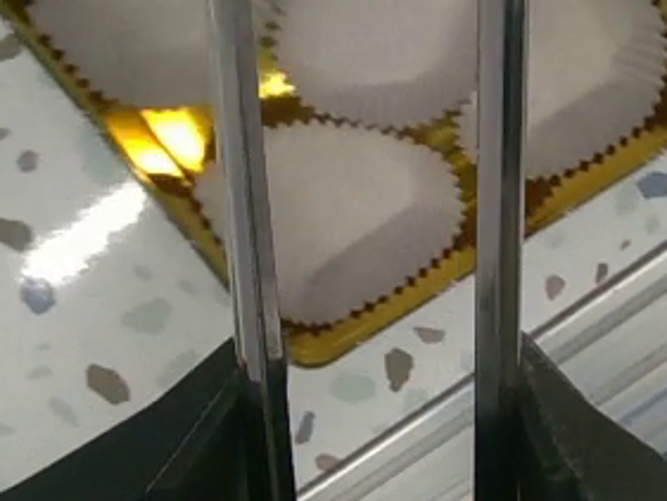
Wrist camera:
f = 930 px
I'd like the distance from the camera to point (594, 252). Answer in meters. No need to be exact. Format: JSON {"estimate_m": 0.37}
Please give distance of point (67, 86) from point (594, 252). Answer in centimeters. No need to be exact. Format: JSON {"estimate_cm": 21}
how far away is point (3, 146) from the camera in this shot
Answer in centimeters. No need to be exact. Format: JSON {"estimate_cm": 33}
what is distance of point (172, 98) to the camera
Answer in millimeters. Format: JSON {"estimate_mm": 303}
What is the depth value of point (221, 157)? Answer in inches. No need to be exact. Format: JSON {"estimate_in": 12}
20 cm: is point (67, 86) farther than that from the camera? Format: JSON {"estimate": true}
